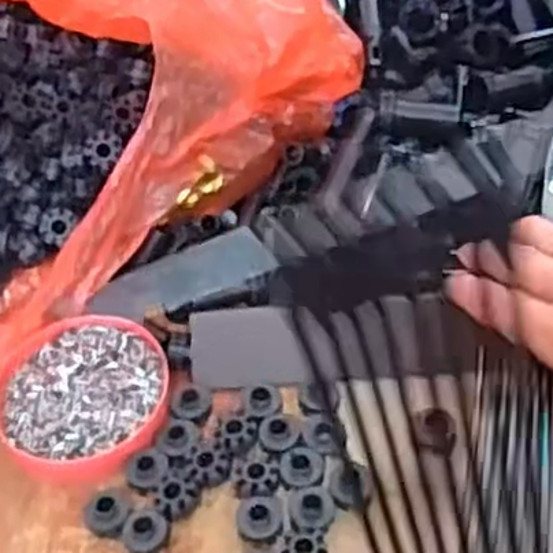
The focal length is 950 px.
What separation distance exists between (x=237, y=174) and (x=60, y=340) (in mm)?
123

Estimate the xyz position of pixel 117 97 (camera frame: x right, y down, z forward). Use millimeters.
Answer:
(-85, -96, 507)

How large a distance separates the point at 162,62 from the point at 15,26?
0.435 ft

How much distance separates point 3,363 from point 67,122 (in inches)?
5.20

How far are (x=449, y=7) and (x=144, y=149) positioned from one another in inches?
9.41

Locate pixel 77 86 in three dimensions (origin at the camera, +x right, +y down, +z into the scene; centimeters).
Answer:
(-10.8, -10.3, 51.4)

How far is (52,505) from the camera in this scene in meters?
0.42

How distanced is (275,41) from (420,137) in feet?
0.42

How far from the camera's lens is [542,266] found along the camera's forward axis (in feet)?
1.29

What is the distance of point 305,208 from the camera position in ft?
1.61

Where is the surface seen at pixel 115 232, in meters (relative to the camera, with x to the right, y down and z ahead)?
(-0.078, -0.022, 0.461)

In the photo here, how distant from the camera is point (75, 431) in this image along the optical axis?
43.4 centimetres

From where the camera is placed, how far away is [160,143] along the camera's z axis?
0.45 metres

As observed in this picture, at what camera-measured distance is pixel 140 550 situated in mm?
398

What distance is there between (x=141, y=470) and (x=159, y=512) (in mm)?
24

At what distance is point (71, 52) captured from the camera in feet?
1.66

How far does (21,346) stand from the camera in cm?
46.5

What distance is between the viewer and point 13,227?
0.50 metres
